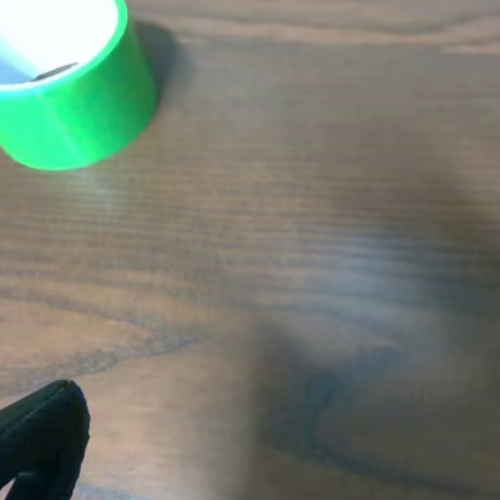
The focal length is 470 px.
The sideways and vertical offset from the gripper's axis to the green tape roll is 6.0 inches left and 2.4 inches up.
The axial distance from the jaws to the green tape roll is 8.1 inches.
